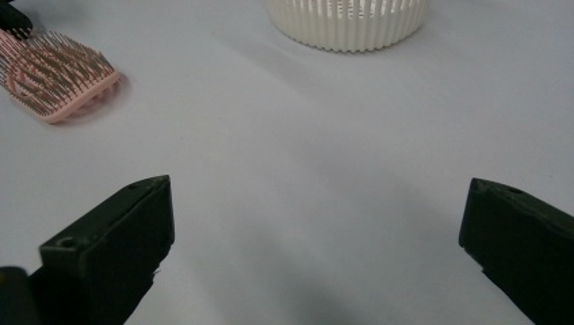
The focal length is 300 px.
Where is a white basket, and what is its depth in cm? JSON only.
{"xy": [337, 25], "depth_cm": 22.5}
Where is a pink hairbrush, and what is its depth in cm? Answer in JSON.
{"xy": [56, 73], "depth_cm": 25.6}
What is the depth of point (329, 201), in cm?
16.7
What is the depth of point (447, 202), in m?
0.16
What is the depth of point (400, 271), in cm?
14.0
